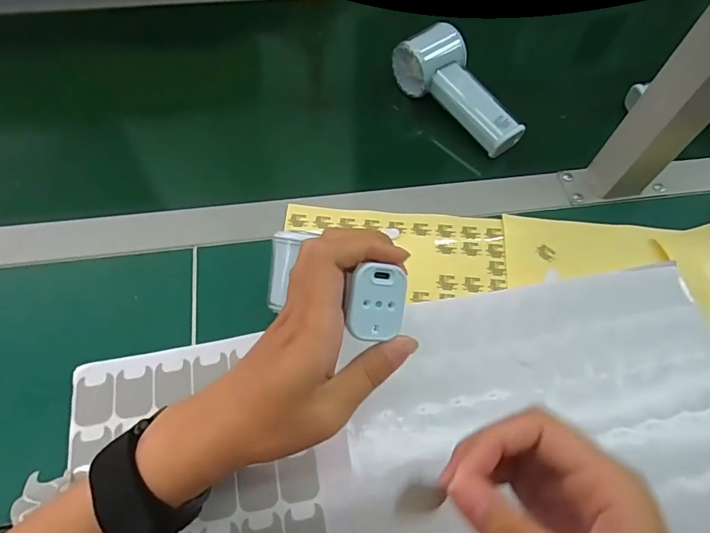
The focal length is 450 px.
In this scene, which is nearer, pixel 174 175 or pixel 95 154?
pixel 95 154

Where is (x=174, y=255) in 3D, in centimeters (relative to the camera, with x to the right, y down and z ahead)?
(-15.5, -1.0, 39.1)

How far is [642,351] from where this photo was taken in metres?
0.349

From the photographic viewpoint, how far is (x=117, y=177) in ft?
3.232

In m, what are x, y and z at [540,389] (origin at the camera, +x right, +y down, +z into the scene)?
(0.137, 0.091, 0.337)

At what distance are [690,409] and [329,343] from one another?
28.0 cm

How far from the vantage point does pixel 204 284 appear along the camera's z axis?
1.243 feet

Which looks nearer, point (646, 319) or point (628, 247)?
point (646, 319)

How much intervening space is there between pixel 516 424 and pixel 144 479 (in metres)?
0.177

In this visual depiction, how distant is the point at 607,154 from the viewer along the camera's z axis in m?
0.417

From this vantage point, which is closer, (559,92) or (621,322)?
(621,322)

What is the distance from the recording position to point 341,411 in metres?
0.225

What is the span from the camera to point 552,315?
36.5 cm

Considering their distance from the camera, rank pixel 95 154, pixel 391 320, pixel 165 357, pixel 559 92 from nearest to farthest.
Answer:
pixel 391 320, pixel 165 357, pixel 559 92, pixel 95 154

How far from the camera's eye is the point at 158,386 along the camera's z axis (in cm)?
32.3

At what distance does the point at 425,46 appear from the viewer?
17.82 inches

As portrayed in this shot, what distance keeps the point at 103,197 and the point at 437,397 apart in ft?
3.054

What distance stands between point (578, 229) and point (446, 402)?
211 millimetres

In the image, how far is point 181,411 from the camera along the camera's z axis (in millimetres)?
236

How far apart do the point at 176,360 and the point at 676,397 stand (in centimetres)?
36.5

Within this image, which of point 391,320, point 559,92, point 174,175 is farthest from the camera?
point 174,175

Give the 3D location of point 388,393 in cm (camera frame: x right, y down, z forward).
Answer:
(2.3, 8.9, 31.8)

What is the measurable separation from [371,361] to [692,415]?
9.97 inches
